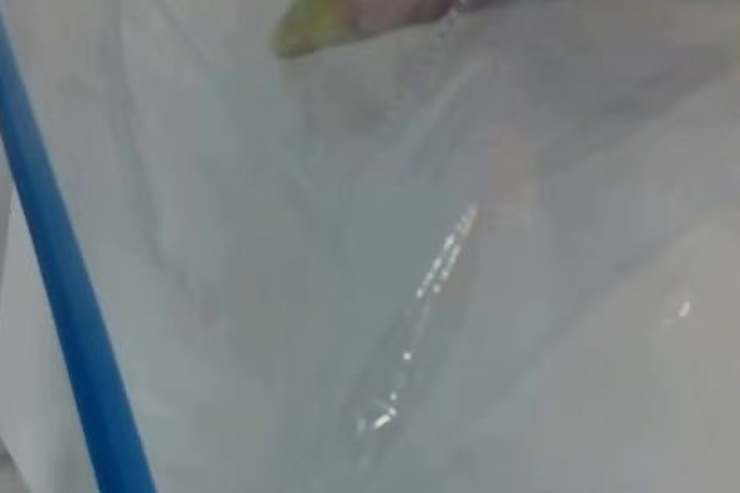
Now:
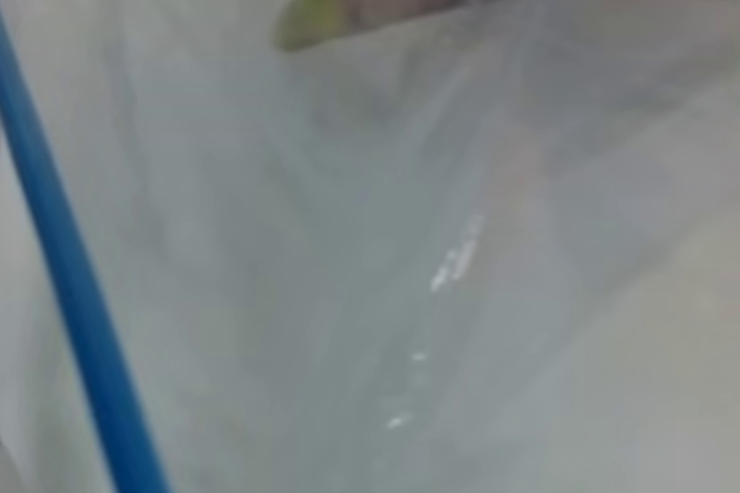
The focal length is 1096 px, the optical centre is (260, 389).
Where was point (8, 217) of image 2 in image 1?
[20, 248]
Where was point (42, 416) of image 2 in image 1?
[58, 444]
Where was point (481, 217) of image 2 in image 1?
[490, 234]
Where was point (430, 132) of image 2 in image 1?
[437, 151]
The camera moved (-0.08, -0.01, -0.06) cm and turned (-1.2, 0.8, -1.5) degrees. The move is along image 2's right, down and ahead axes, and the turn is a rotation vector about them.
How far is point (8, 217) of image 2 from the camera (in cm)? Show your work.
Same point in image 1: (20, 248)
Lens distortion: small
With the camera's turn undone = (20, 248) rotated by (1.2, -0.8, 1.5) degrees = (7, 218)
Shift in x = 7 - 8 = -1 px, too small to triangulate
Depth ≈ 75.7 cm
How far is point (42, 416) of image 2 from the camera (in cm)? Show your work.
Same point in image 1: (58, 444)
Lens distortion: small
With the camera's turn undone = (58, 444) rotated by (1.2, -0.8, 1.5) degrees = (41, 416)
Shift in x = 41 - 42 = -1 px, too small to triangulate
Depth ≈ 67.8 cm
